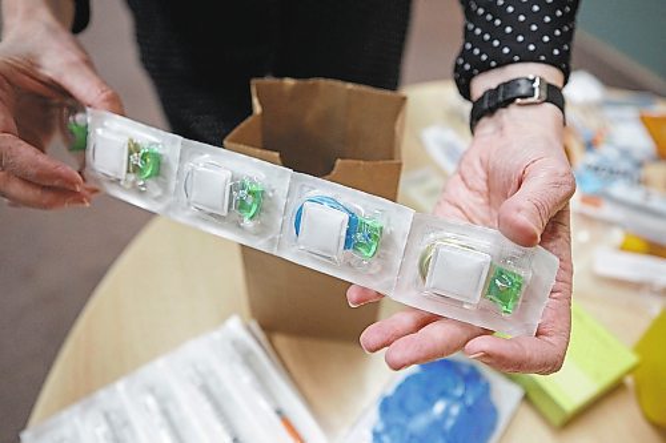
how wide would u say the white packaging seen at [474, 276] is Answer: About 5.2cm.
would the plastic packet pile be more than 8cm across
Answer yes or no. Answer: No.
How far apart, point to point, are the plastic packet pile seen at [324, 225] and the watch seen at [517, 96]? Answer: About 15.4cm.
What's the physical length of the plastic packet pile? Answer: About 26.7cm.
Please estimate the real-world length of the white packaging seen at [474, 276], taking its longest visible dimension. Answer: About 8.0cm.
